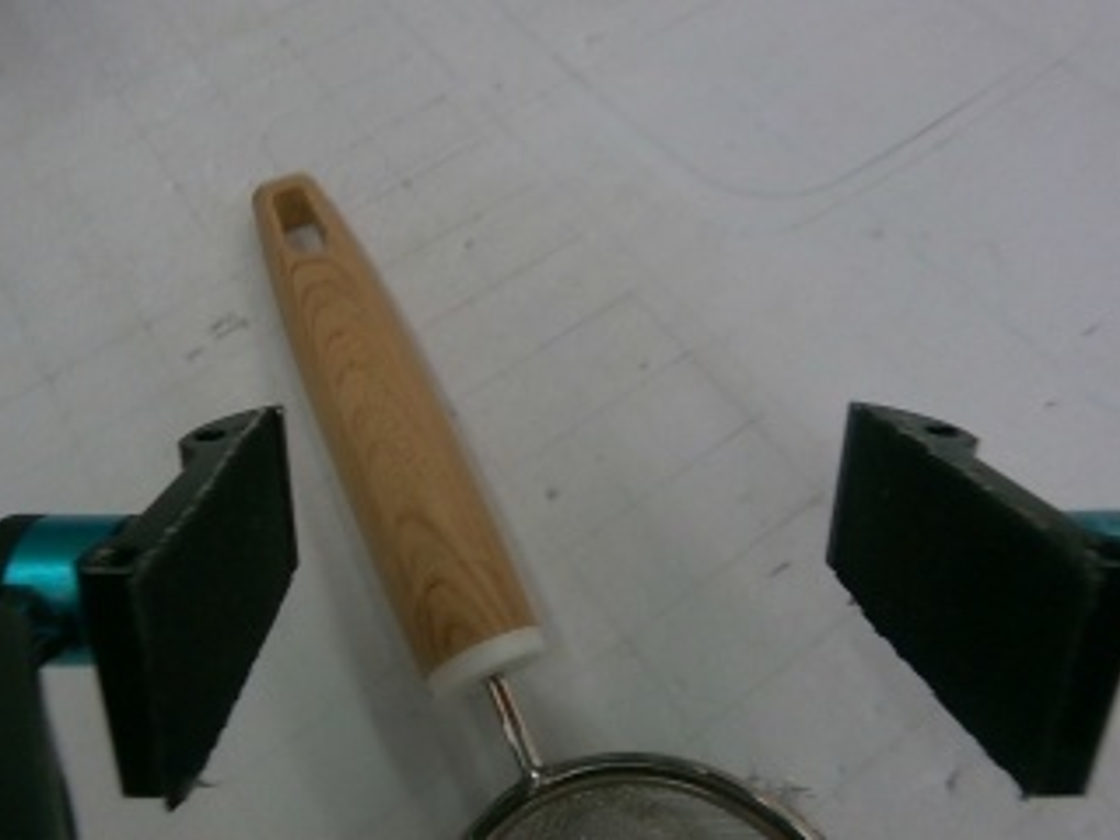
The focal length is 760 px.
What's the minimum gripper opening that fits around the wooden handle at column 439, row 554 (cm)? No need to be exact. Approximately 2 centimeters
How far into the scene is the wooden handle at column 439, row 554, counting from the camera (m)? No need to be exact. Approximately 0.13 meters
